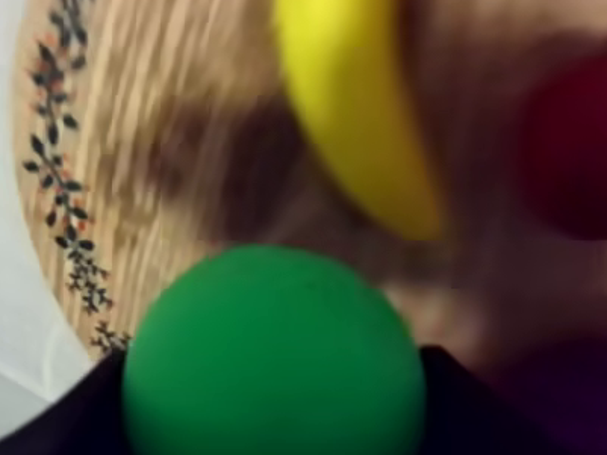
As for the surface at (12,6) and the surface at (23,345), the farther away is the surface at (23,345).
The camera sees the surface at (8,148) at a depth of 23.7 cm.
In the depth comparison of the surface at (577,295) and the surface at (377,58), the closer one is the surface at (377,58).
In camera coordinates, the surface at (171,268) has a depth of 22.7 cm.
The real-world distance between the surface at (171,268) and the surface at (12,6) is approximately 12.9 cm.
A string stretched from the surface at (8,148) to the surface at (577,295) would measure 23.7 cm.
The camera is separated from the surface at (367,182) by 16.3 cm.
